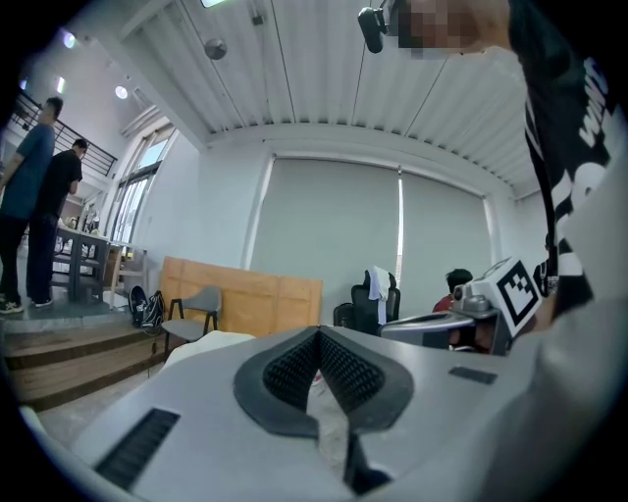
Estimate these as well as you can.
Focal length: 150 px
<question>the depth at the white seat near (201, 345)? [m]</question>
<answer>0.72</answer>
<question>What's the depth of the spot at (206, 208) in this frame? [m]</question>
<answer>1.58</answer>
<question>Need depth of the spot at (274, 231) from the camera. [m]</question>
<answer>1.68</answer>
